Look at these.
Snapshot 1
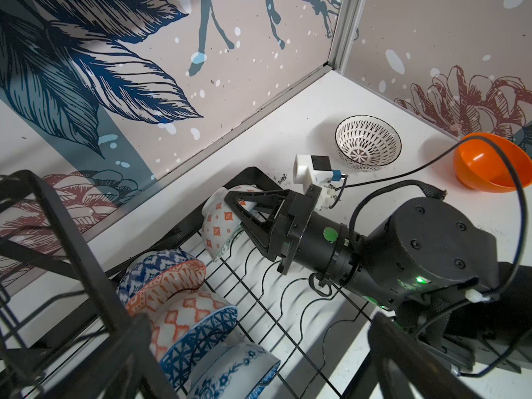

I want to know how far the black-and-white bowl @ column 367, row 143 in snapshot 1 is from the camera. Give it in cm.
45.6

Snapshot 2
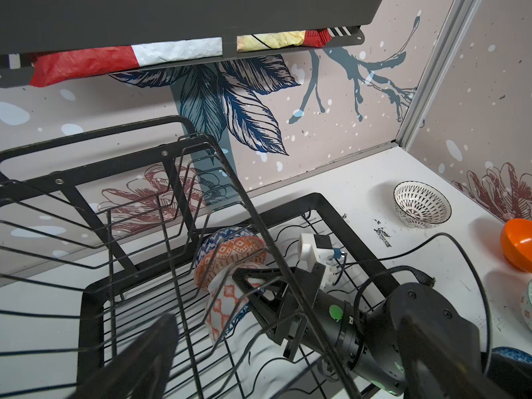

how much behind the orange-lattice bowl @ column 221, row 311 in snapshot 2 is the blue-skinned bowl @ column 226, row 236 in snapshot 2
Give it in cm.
6.4

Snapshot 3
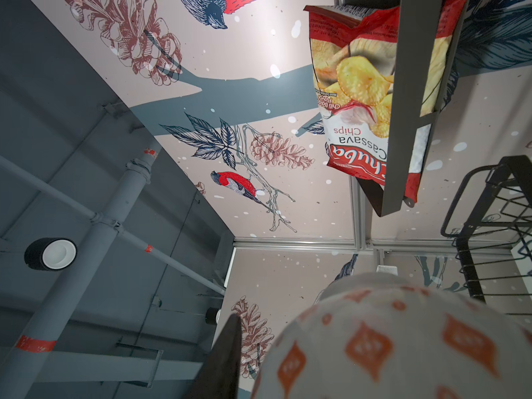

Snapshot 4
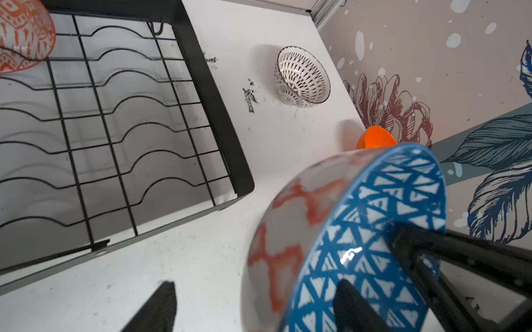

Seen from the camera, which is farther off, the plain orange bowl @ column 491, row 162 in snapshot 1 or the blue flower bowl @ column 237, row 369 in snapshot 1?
plain orange bowl

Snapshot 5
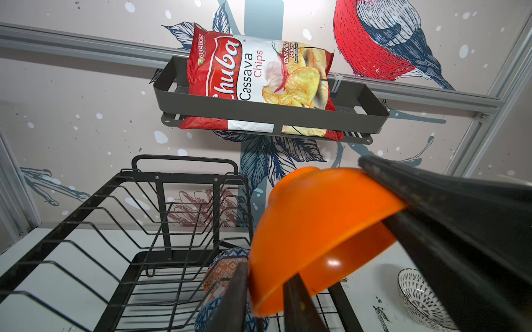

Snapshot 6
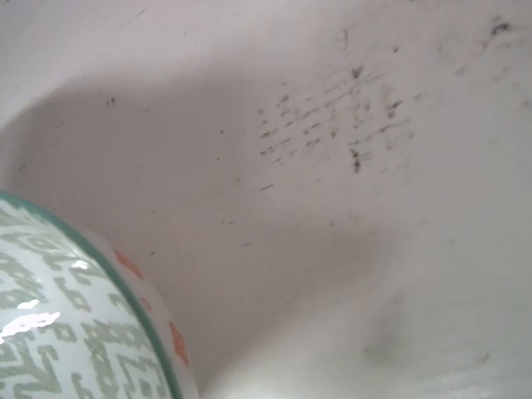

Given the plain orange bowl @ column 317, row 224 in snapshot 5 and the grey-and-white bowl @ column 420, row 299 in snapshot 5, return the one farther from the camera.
grey-and-white bowl

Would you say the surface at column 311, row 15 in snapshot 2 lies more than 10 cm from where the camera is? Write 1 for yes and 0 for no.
1

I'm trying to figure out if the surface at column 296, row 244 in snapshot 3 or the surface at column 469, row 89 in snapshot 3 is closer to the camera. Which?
surface at column 469, row 89 in snapshot 3

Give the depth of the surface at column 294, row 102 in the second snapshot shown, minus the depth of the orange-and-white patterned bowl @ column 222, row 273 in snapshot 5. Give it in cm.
16.3

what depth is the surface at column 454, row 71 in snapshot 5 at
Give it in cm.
47.2

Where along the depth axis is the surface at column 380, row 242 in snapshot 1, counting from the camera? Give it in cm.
17.7

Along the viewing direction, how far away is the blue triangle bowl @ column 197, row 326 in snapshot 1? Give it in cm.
21.5

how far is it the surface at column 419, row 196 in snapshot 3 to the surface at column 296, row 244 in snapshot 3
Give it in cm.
46.5

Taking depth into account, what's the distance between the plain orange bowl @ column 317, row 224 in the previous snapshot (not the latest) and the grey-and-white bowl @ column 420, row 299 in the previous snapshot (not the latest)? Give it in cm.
55.4

